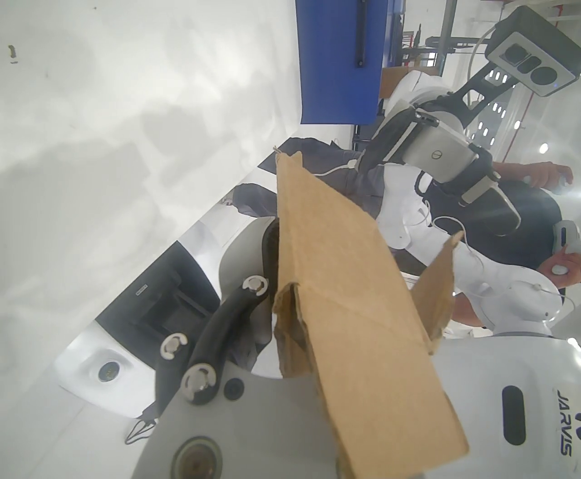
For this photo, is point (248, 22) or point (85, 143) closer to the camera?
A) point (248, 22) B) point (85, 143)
B) point (85, 143)
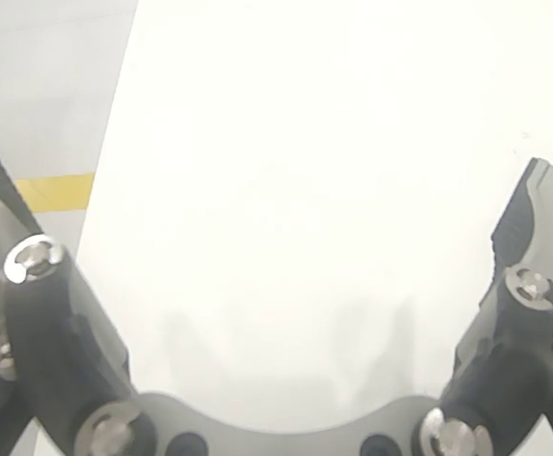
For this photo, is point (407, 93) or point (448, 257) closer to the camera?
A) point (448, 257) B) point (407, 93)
A) point (448, 257)
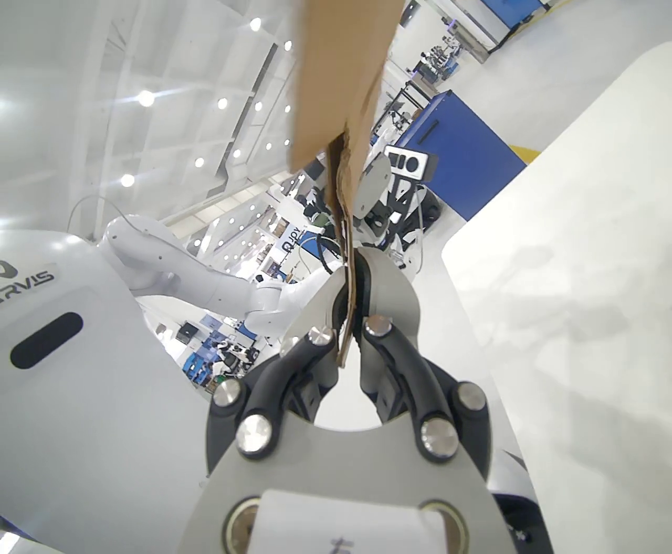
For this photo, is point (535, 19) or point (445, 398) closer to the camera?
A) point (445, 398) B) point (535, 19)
A) point (445, 398)
